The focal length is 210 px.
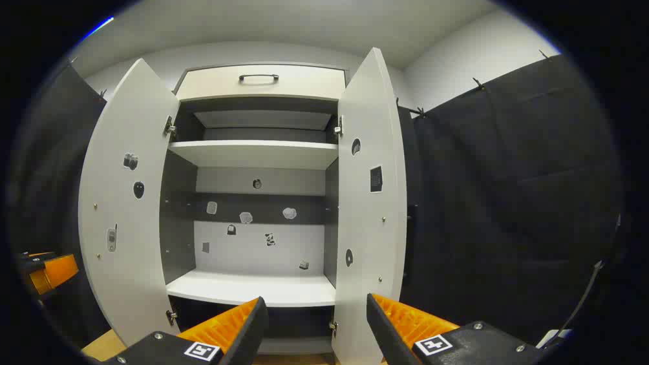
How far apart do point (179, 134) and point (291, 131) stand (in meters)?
0.397

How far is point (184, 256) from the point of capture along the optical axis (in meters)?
0.496

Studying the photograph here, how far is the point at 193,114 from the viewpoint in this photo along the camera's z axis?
1.769ft

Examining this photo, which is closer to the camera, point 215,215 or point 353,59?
point 215,215

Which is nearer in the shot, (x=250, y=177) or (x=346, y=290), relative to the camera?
(x=346, y=290)

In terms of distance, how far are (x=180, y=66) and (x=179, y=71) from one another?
9.5 centimetres

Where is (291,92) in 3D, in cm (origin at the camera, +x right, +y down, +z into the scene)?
(-8.5, -28.4, 51.8)

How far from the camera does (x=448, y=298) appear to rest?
705 mm

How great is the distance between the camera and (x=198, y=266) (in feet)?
1.838

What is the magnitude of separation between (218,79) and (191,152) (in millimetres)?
255

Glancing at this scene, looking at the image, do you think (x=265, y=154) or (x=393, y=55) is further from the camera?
(x=393, y=55)

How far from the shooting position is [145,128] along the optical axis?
289mm

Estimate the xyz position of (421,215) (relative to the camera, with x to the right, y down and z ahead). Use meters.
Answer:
(0.511, 0.185, 0.991)

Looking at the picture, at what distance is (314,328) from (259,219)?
463 millimetres

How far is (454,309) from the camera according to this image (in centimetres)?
64.6

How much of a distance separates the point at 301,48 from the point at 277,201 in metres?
1.909

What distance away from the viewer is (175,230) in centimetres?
46.1

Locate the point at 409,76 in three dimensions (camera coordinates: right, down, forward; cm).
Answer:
(93.0, -132.3, 182.8)

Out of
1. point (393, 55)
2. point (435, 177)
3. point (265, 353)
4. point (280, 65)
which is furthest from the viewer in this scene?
point (393, 55)

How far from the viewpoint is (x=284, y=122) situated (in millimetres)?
685

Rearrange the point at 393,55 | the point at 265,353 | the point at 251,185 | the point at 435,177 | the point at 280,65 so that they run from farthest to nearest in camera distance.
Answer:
the point at 393,55
the point at 435,177
the point at 251,185
the point at 280,65
the point at 265,353

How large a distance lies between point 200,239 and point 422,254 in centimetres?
100.4

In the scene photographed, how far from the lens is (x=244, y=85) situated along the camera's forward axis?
1.608ft
